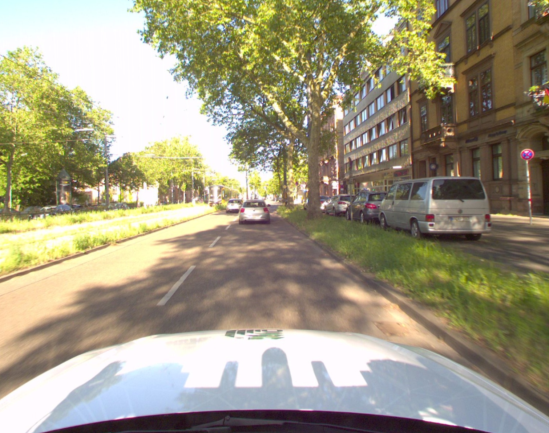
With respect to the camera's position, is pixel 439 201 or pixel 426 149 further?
pixel 426 149

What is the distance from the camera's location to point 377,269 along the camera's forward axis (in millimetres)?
6565

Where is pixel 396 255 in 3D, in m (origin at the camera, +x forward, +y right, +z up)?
(7.06, 2.33, -0.72)

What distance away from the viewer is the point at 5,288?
5.99m

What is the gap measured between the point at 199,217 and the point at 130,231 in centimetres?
1350

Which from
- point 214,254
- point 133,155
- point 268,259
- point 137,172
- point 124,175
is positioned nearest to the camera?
point 268,259

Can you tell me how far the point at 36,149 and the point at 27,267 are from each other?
3169cm

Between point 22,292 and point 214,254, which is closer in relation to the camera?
point 22,292

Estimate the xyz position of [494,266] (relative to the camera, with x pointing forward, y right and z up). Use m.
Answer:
(5.84, 3.41, -0.76)

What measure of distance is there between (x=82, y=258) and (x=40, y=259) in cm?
124

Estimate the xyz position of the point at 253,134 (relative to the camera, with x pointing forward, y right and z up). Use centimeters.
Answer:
(3462, -223, 808)

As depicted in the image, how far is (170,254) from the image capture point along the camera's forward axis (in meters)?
9.56

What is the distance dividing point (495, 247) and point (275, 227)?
10634 millimetres

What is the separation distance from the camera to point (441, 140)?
23.2 meters

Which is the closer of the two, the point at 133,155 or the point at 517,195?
the point at 517,195

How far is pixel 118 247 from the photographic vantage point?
36.4 ft

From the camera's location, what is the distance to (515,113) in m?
18.3

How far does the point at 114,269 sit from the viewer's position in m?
7.64

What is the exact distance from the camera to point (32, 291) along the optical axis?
5.79 meters

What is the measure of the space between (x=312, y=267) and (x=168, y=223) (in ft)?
42.6

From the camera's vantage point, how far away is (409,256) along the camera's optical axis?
6.88 metres

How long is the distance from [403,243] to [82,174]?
154 ft

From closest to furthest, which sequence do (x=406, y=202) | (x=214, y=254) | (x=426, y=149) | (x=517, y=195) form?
1. (x=214, y=254)
2. (x=406, y=202)
3. (x=517, y=195)
4. (x=426, y=149)
